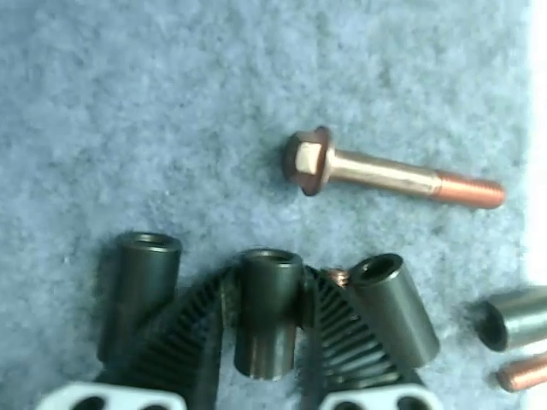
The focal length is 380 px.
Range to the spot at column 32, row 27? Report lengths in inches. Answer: 3.9 in.
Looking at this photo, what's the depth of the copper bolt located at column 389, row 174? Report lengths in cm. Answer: 11.3 cm.
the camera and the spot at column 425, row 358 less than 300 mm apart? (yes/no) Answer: Yes.
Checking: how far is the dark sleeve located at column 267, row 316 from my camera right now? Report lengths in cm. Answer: 10.6 cm.
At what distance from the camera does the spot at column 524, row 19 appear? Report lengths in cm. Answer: 12.5 cm.
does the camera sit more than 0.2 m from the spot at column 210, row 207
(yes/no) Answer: No.
